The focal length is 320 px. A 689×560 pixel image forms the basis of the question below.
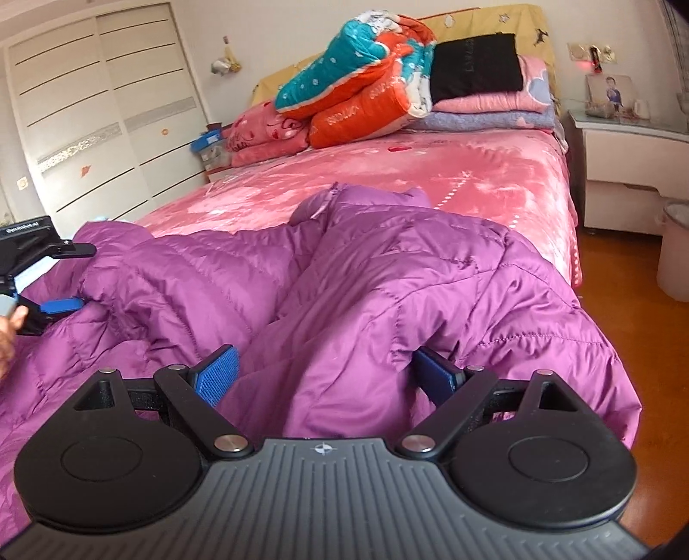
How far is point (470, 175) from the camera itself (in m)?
0.58

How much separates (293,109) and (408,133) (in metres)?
0.50

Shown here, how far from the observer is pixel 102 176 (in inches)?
71.00

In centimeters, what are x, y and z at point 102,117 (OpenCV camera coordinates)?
(-173.6, -123.2, 169.3)

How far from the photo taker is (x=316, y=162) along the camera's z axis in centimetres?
104.6

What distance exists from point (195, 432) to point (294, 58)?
2115 millimetres

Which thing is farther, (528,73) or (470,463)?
(528,73)

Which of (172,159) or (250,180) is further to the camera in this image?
(172,159)

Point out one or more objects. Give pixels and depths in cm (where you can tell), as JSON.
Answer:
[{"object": "wooden floor", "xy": [624, 309]}, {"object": "white nightstand", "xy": [624, 172]}, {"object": "black folded garment", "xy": [473, 64], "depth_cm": 84.6}, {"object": "pink bed", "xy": [430, 175], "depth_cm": 64.5}]

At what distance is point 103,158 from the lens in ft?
5.84

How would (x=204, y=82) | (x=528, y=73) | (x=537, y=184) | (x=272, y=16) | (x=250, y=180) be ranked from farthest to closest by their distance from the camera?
(x=204, y=82)
(x=272, y=16)
(x=250, y=180)
(x=528, y=73)
(x=537, y=184)

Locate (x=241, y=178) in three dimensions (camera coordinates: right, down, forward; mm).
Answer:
(-410, -455, 1320)

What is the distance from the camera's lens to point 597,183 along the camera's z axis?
2.640 feet

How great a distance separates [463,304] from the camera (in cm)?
13.4

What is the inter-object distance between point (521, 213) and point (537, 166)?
0.877ft

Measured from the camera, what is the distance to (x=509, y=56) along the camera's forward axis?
789 millimetres

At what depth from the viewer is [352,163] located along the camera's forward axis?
908 mm

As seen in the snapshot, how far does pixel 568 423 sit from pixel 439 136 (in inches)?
44.07
